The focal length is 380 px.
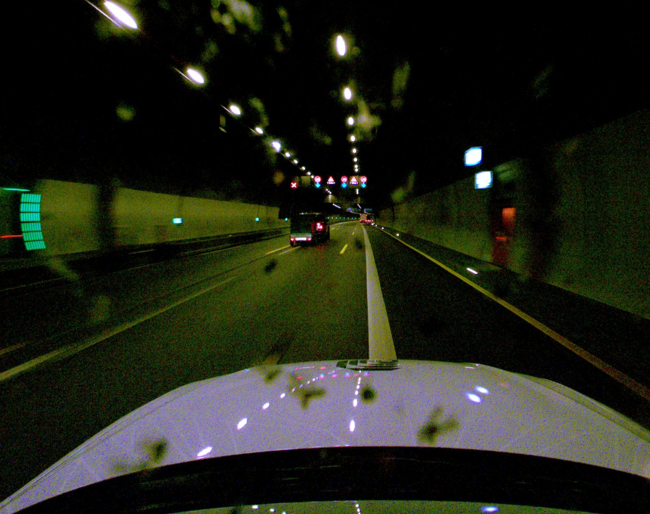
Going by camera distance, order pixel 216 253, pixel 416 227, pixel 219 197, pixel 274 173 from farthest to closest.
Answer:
1. pixel 274 173
2. pixel 219 197
3. pixel 416 227
4. pixel 216 253

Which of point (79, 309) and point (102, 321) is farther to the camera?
point (79, 309)

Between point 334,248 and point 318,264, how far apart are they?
6678 mm

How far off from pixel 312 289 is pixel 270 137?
23233 millimetres

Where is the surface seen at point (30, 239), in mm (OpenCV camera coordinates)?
(-10961, -712, 15437)

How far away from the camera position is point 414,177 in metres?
24.8

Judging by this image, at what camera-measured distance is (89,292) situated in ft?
28.6

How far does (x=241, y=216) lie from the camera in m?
40.4

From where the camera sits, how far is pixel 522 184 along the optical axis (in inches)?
371

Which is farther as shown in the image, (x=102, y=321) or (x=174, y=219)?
(x=174, y=219)

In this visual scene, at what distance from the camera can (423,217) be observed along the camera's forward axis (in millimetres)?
26488

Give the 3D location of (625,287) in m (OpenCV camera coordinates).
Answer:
(4.71, 0.48, 5.61)

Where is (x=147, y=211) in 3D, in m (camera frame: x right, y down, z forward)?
(-10.28, -2.69, 23.17)

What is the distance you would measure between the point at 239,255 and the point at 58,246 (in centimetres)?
721

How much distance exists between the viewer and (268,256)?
50.6 ft

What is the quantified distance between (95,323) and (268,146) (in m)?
27.3

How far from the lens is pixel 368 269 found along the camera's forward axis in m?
10.9

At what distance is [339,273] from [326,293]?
8.15 ft

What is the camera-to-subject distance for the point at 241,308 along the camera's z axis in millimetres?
6558

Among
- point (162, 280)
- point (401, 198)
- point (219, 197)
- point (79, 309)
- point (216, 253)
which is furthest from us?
point (401, 198)

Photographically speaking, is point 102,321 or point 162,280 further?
point 162,280

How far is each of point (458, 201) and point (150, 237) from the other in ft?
57.4

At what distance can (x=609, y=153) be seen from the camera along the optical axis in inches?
228
